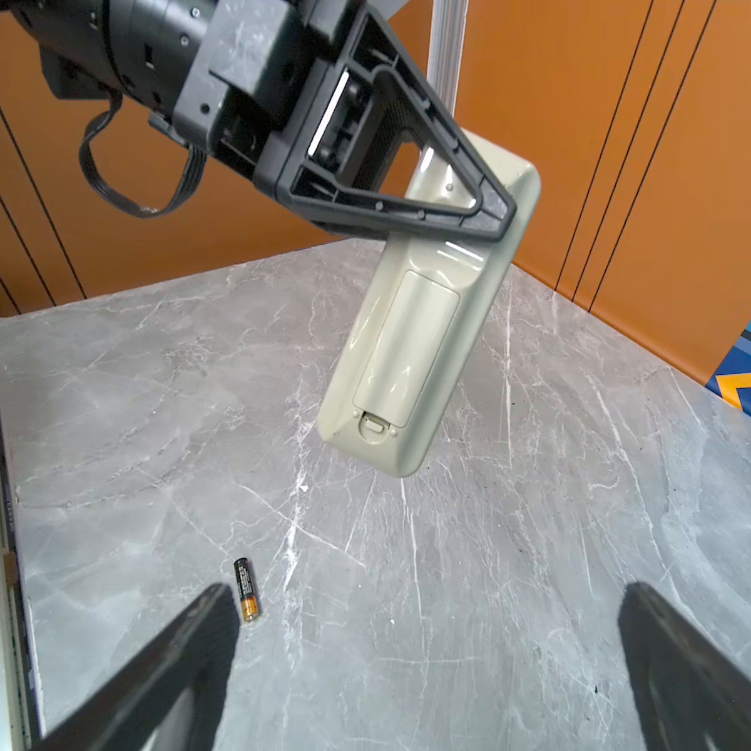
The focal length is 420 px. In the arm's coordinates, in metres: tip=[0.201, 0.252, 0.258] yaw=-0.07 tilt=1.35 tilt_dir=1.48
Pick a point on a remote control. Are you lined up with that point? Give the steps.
Remote control: at (407, 352)
Where the gripper would land if lowered vertically: below the picture
Error right in the picture ≈ -0.008 m
Error up in the picture ≈ 0.091 m
Picture right, in the arm's axes = (cos(yaw), sin(yaw)) = (cos(-0.07), sin(-0.07)) = (0.998, -0.070)
Picture up, in the arm's axes = (-sin(yaw), cos(yaw)) = (0.070, 0.998)
Move = error right × picture right + error up × picture up = -0.008 × (0.998, -0.070) + 0.091 × (0.070, 0.998) = (-0.002, 0.091) m
Target = tip + move = (0.201, 0.252) + (-0.002, 0.091) = (0.199, 0.343) m
Length of the move = √((-0.002)² + 0.091²) = 0.091 m
Lined up (within 0.02 m)? 0.091 ≥ 0.02, so no
